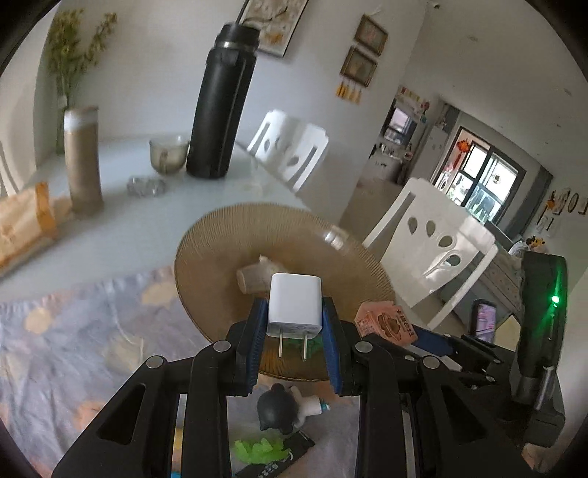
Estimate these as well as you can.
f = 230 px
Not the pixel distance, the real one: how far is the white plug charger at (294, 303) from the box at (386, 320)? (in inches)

The distance is about 3.9 in.

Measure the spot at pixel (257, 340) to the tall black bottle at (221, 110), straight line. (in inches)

Around 18.7 in.

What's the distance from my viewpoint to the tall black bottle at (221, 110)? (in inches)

It's roughly 15.9 in from the lens.

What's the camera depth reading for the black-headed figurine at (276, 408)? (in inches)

I'd say 6.3 in.

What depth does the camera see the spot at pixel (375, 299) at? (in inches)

Approximately 11.1 in.

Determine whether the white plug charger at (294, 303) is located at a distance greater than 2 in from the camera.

yes

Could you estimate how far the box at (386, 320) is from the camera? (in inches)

Somewhere near 6.6 in.

